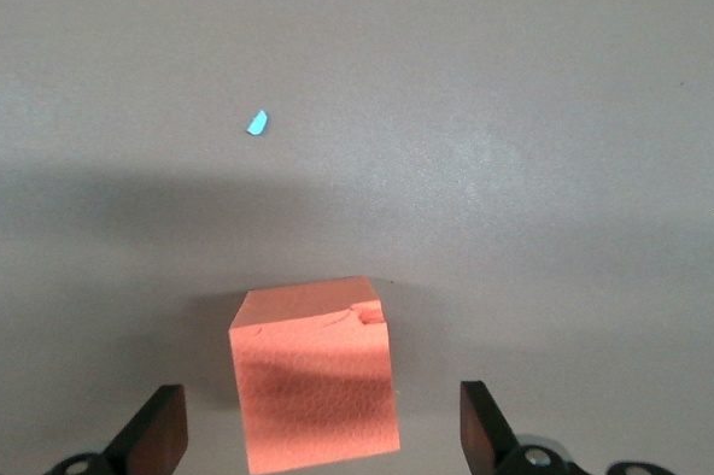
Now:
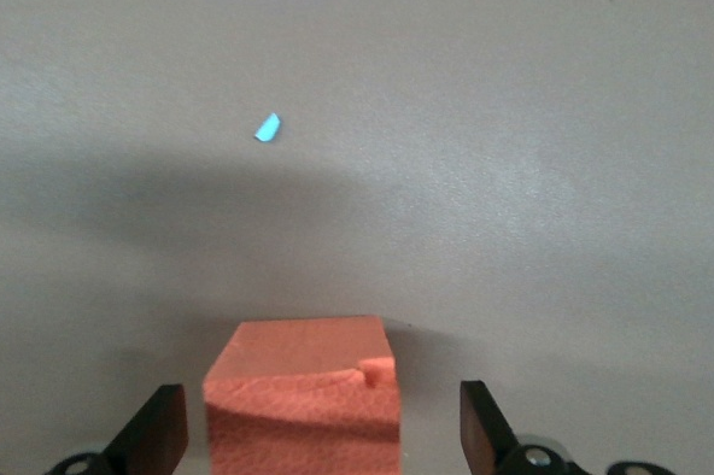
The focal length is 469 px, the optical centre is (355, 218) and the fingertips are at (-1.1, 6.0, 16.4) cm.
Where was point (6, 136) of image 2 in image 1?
[29, 148]
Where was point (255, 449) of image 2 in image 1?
[275, 385]
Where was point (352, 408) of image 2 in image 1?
[351, 342]
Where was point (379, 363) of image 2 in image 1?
[369, 305]
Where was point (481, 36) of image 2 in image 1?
[432, 31]
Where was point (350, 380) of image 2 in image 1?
[347, 318]
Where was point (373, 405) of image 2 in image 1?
[367, 339]
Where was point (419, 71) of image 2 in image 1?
[382, 65]
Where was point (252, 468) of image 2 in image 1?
[275, 405]
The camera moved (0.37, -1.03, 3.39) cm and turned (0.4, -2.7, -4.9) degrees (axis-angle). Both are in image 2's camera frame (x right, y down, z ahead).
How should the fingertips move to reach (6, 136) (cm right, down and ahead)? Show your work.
Match in image 1: (29, 148)
Lens distortion: small
Corrected for the turn = (29, 148) rotated by (-0.4, 2.7, 4.9) degrees = (68, 128)
Shift in x = 68 - 6 = 62 px
Pixels from centre = 68 - 355 = -287 px
Depth = (focal length * move right - pixels from centre * move ahead) / shift = (469 * 0.37 - (-287) * 3.39) / 62 = (173.53 - (-972.93)) / 62 = 1146.46 / 62 = 18.5 cm
Right of the camera = (x - centre x) * depth / focal length = (6 - 355) * 18.5 / 469 = -13.8 cm
Down from the camera = (y - centre y) * depth / focal length = (136 - 218) * 18.5 / 469 = -3.2 cm
Offset = (right, down, depth) - fingertips = (-13.8, -3.2, 18.5) - (-1.1, 6.0, 16.4) = (-12.7, -9.2, 2.1) cm
Would closing now pinch that exact spot? no
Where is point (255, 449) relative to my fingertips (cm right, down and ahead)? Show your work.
Match in image 1: (275, 385)
Lens distortion: small
Corrected for the turn = (275, 385) rotated by (-0.4, 2.7, 4.9) degrees = (283, 381)
Shift in y = 381 - 449 = -68 px
Pixels from centre = 381 - 218 = 163 px
Depth = (focal length * move down - pixels from centre * move ahead) / shift = (469 * (-1.03) - 163 * 3.39) / (-68) = (-483.07 - 552.57) / (-68) = -1035.64 / (-68) = 15.2 cm
Right of the camera = (x - centre x) * depth / focal length = (255 - 355) * 15.2 / 469 = -3.2 cm
Down from the camera = (y - centre y) * depth / focal length = (449 - 218) * 15.2 / 469 = 7.5 cm
Offset = (right, down, depth) - fingertips = (-3.2, 7.5, 15.2) - (-1.1, 6.0, 16.4) = (-2.1, 1.5, -1.2) cm
Would closing now pinch that exact spot? maybe
